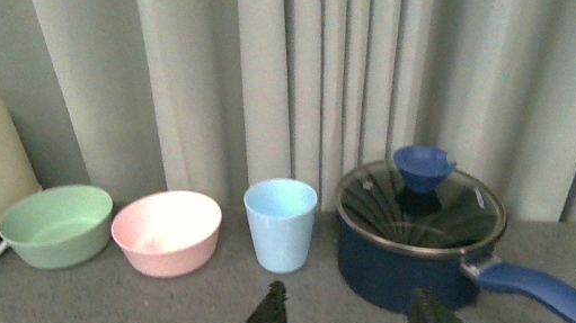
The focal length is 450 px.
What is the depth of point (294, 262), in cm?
48.2
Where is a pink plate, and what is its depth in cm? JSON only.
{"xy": [164, 232], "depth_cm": 53.8}
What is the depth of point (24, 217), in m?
0.51
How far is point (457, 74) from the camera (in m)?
0.51
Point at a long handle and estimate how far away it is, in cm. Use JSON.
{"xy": [502, 277], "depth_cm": 36.3}
